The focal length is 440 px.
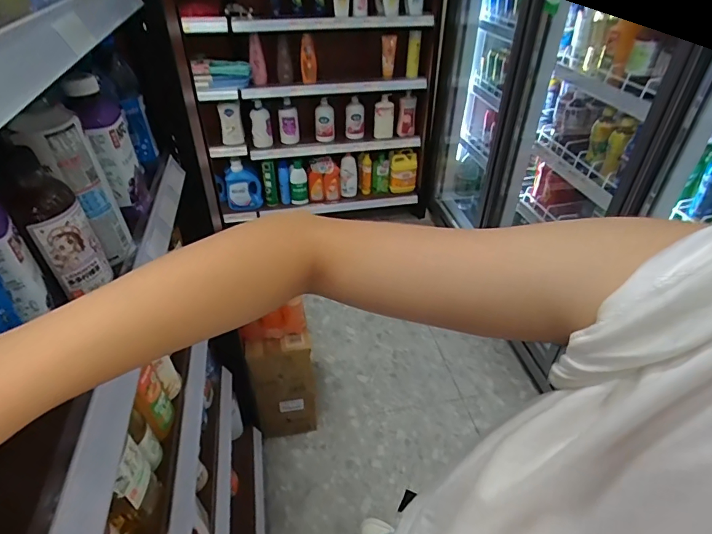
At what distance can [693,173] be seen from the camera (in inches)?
41.54

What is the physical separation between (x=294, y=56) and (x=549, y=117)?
1.304 m

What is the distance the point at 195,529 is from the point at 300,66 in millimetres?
2064

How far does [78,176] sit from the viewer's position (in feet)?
1.533

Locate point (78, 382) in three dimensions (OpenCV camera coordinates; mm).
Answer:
(-142, 59, 224)

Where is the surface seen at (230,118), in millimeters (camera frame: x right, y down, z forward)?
(-666, -786, 2313)

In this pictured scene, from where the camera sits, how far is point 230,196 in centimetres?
257.5

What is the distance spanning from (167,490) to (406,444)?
3.538 ft

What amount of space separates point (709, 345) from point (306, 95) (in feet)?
7.777

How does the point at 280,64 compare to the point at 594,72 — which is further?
the point at 280,64

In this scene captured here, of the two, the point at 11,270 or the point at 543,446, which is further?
the point at 11,270

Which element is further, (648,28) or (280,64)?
(280,64)

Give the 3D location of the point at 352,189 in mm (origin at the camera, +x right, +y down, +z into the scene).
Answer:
(-25, -479, 2710)

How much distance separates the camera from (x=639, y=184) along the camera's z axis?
1061mm

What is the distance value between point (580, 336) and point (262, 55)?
2.321 m

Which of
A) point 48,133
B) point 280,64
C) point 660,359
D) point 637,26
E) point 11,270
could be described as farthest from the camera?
point 280,64

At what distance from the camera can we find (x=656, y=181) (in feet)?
3.391

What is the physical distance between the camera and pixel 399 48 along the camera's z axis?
230.7 centimetres

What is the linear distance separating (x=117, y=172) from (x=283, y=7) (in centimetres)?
179.4

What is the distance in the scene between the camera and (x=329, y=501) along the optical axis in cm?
139.9

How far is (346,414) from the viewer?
1645 mm

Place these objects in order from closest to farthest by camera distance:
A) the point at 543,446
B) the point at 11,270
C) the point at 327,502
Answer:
1. the point at 543,446
2. the point at 11,270
3. the point at 327,502

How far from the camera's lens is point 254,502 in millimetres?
1304
